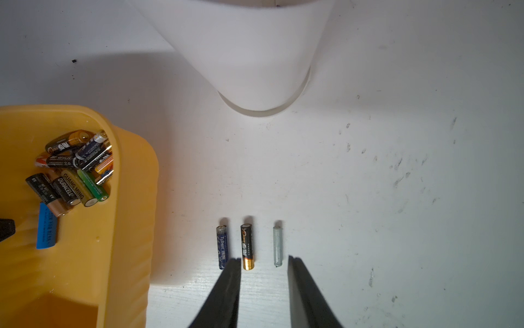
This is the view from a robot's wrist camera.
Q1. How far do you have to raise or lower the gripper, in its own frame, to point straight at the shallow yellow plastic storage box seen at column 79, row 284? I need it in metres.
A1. 0.159 m down

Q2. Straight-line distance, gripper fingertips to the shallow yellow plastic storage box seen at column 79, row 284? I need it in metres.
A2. 0.308 m

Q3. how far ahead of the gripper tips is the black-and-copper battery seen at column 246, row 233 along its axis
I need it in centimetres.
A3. 10.2 cm

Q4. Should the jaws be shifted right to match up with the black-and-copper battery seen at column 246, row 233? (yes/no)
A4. no

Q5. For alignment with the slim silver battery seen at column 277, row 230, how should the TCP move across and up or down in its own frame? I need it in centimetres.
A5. 1.8 cm right, 8.0 cm down

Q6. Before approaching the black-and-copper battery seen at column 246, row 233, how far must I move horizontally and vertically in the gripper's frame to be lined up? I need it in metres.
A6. 0.019 m left, 0.083 m down

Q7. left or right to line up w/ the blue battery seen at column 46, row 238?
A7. left

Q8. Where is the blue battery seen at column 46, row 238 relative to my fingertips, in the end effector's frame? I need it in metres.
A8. 0.278 m left, 0.098 m down, 0.105 m forward

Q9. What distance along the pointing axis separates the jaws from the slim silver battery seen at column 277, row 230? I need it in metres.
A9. 0.103 m

